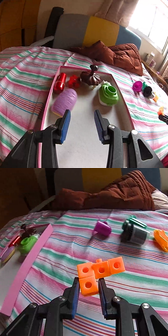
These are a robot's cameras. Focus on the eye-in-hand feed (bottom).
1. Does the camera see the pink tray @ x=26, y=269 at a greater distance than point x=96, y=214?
no
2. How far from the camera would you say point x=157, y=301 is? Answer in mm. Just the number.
115
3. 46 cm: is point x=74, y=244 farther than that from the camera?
no
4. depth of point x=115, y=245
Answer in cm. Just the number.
22.6
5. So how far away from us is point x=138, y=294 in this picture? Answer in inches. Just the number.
5.4
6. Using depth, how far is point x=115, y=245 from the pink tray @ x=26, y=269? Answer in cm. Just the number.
22.5
